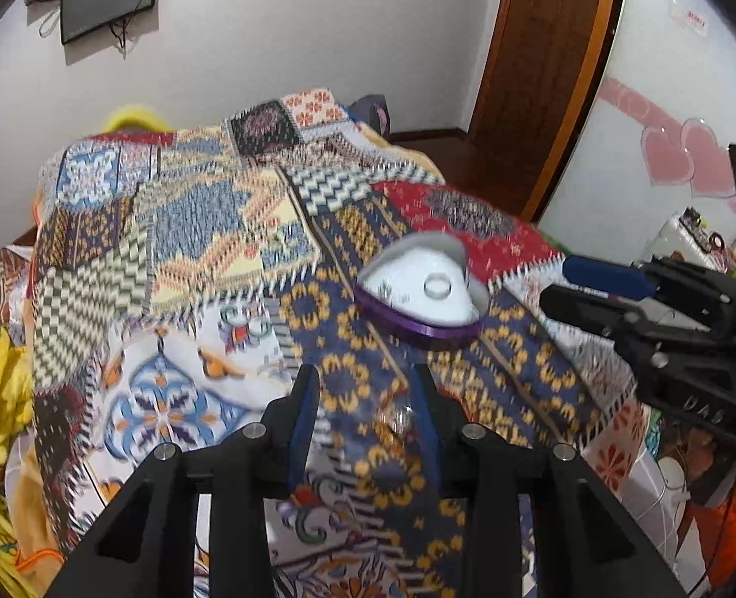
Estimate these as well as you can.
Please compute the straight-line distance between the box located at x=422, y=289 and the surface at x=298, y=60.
139.2cm
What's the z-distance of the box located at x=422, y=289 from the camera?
23.5cm
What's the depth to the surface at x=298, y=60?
105.3cm
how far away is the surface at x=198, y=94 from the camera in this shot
92.5cm
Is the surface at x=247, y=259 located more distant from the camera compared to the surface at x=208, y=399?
yes
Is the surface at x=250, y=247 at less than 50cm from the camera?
yes
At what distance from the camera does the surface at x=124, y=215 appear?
34.2cm
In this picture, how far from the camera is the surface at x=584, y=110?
72.3cm
